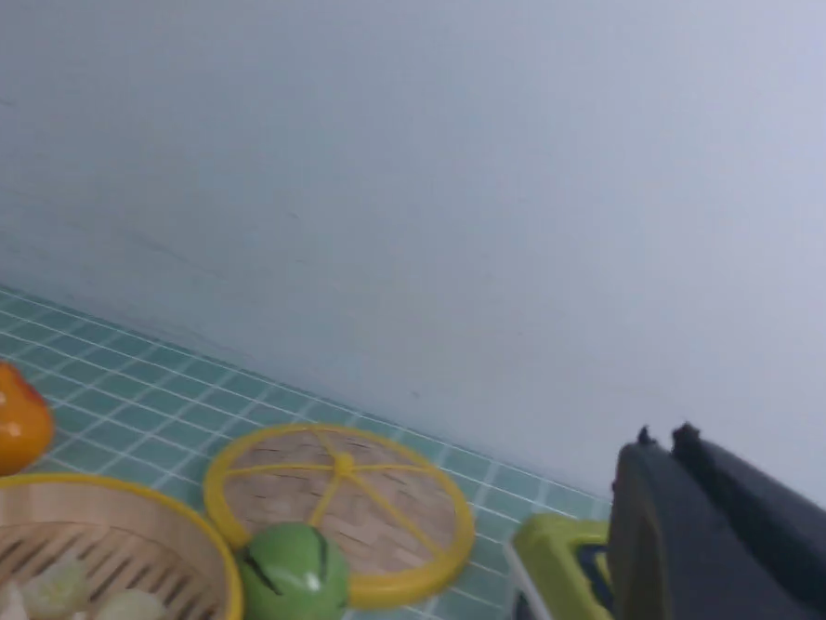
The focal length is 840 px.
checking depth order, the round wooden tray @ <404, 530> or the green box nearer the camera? green box
